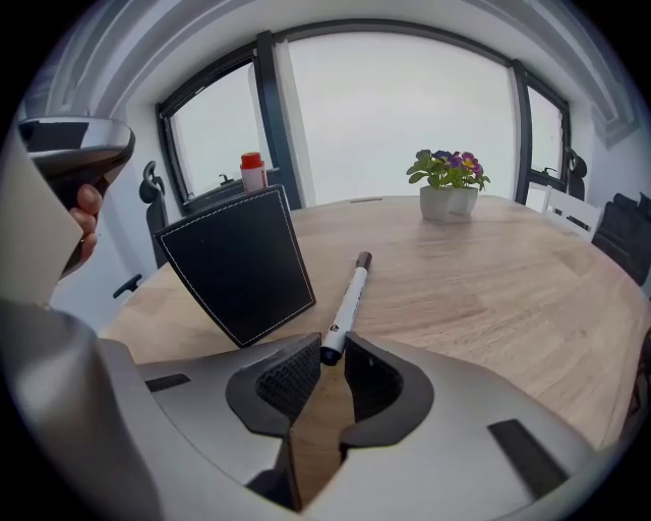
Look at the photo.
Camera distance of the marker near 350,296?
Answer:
140 millimetres.
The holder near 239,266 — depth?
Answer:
95 millimetres.
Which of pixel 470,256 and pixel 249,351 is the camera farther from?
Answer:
Pixel 470,256.
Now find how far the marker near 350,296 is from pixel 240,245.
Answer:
101 millimetres.
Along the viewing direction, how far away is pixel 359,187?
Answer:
841 millimetres.
